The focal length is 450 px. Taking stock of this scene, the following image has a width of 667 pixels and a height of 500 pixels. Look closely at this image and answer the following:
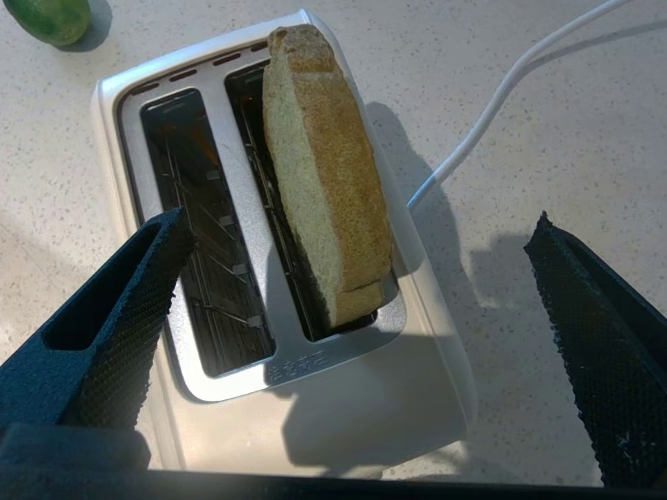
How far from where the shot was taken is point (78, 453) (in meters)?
0.06

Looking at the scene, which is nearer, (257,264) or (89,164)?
(257,264)

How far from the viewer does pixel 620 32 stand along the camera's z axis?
0.38 meters

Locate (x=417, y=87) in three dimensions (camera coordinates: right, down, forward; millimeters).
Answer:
(71, -137, 380)

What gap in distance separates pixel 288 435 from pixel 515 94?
1.088ft

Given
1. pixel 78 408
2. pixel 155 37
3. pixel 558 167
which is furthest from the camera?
pixel 155 37

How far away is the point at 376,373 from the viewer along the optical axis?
0.17m

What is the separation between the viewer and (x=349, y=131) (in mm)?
121

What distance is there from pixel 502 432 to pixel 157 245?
28.6 centimetres

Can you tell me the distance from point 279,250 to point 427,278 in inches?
2.46

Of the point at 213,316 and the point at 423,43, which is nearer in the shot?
the point at 213,316

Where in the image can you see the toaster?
(295,363)

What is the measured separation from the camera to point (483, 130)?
1.200 feet

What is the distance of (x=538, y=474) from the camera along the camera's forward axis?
0.978 feet

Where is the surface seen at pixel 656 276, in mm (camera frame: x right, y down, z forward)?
(236, 19, 331)

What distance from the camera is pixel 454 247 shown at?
343 mm

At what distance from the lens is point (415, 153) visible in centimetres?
36.5

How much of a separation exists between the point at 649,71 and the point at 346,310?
0.37 m
